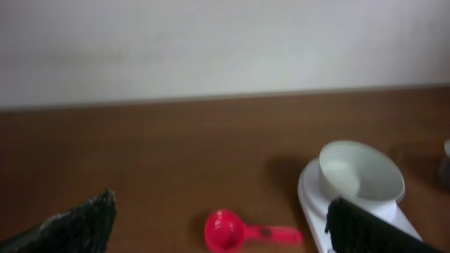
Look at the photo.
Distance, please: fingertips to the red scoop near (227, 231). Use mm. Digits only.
281
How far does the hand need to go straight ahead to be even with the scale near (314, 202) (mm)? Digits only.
197
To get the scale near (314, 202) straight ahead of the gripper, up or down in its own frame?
down
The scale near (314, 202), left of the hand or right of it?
right
